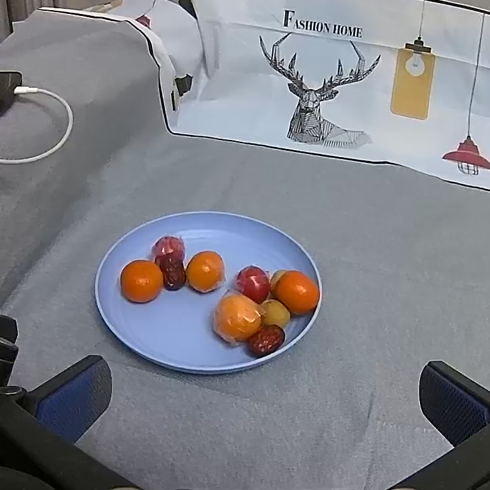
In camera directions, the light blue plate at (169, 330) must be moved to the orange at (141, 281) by 1.0 inches to the left, 1.6 inches up and 0.3 inches forward.
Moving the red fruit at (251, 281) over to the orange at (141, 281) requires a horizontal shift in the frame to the left.
